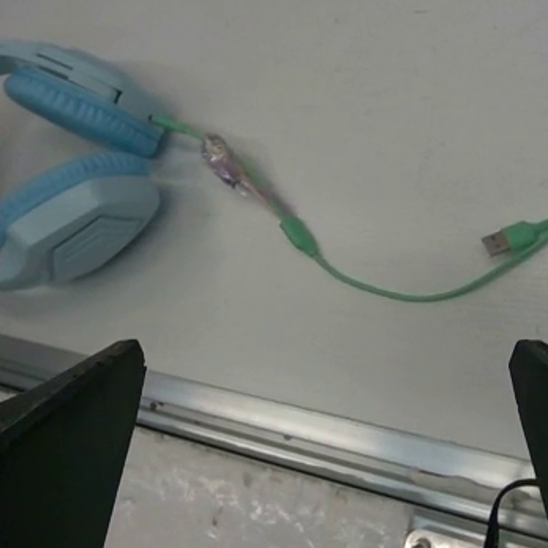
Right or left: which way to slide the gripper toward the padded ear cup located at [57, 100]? left
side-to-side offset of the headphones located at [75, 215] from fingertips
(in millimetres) 157 millimeters left
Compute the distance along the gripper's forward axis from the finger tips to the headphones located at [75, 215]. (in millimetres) approximately 195 millimeters
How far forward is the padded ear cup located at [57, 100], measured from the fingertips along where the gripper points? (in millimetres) approximately 269 millimeters
